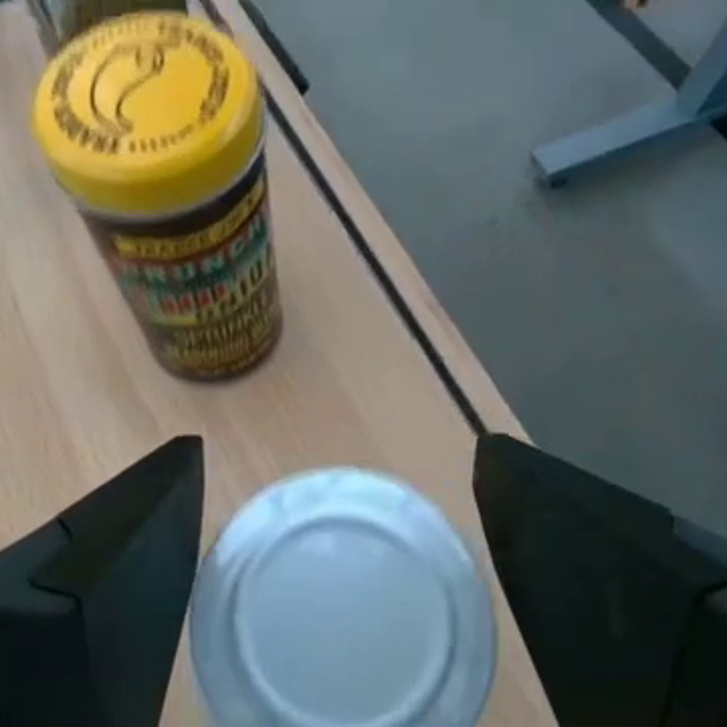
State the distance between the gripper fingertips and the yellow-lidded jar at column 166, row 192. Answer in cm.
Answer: 6.7cm
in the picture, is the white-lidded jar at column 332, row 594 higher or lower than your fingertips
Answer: lower
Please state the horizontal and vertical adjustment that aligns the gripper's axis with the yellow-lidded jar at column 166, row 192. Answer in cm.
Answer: left by 3.3cm, up by 4.1cm
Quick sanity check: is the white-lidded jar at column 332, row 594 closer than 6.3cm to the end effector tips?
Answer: yes
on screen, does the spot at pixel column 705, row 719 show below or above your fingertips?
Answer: below
